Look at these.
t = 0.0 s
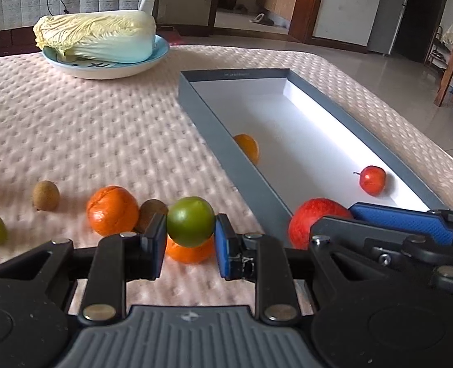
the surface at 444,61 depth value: 302.5 centimeters.
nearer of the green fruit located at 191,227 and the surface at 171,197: The green fruit located at 191,227.
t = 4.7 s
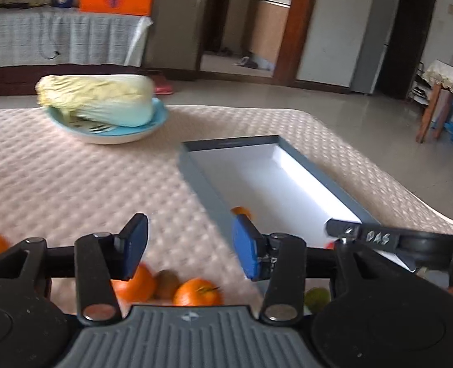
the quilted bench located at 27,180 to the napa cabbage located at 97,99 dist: 16.9 centimeters.
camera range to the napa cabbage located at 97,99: 42.5 centimeters.
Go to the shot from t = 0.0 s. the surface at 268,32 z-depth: 256.9 centimeters.
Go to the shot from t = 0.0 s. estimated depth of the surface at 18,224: 20.0 centimeters.
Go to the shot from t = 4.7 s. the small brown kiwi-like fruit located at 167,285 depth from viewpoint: 24.9 centimeters.
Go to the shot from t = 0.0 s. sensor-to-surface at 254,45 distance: 224.8 centimeters.
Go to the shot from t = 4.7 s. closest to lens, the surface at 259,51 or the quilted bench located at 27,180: The quilted bench located at 27,180.
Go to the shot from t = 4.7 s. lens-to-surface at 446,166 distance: 219.3 centimeters.
